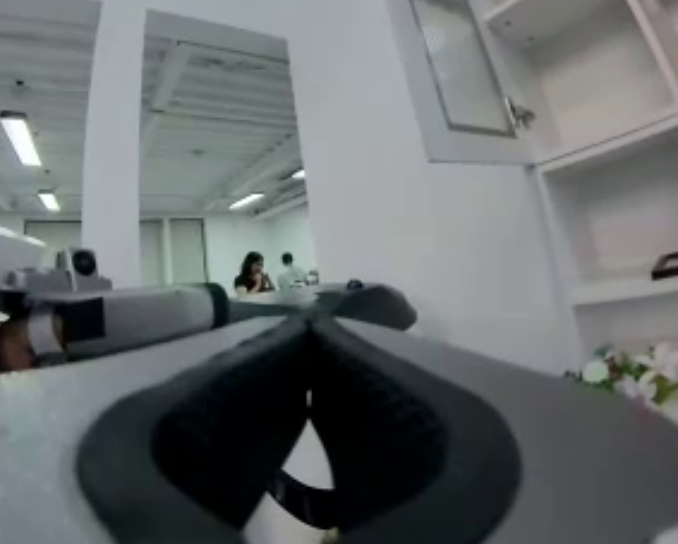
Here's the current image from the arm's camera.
depth order the point at (185, 231) vs the door seen at (451, 44) - farther:
point at (185, 231)
lens-to-point at (324, 44) distance (centimetres):
141.8
the point at (214, 63) distance to camera (centimetres):
211.7
the point at (557, 99) to the door seen at (451, 44) straight line (centimetres):
40.9
the point at (557, 99) depth (centimetres):
74.0
more distant of the point at (372, 144) / the point at (604, 5):
point at (372, 144)
spatial distance the point at (185, 231) to the point at (214, 63) (centimetres):
349.9
